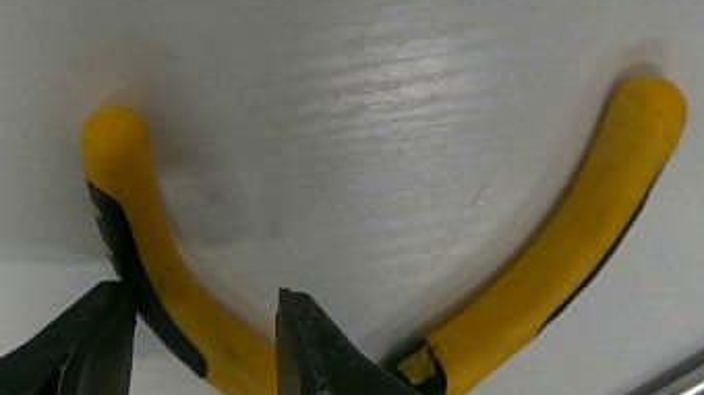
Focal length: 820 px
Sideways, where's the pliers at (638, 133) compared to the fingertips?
It's 8.3 cm right.

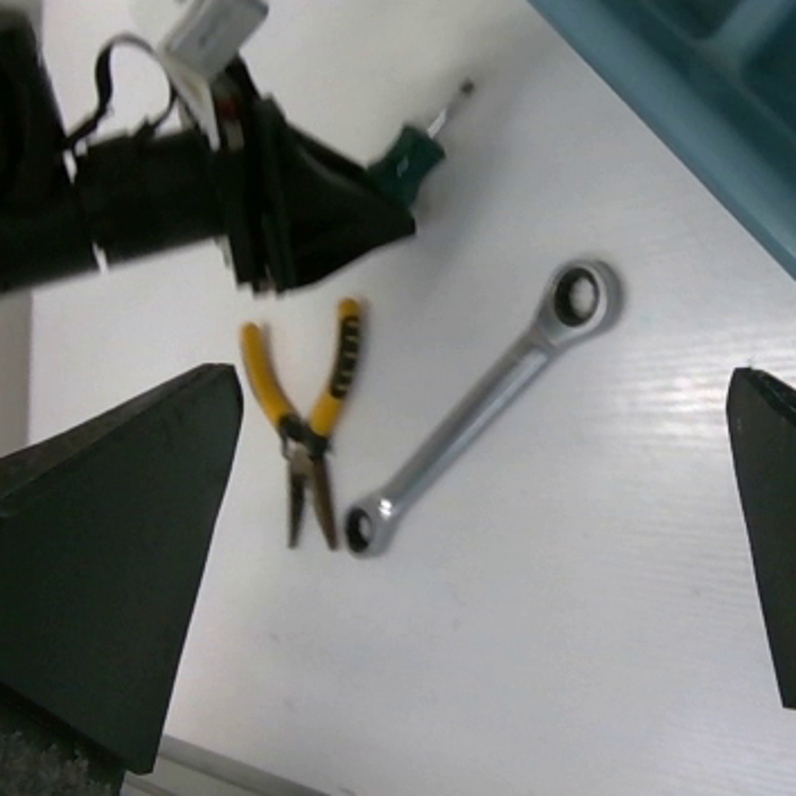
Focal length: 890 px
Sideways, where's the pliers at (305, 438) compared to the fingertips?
It's 12.3 cm left.

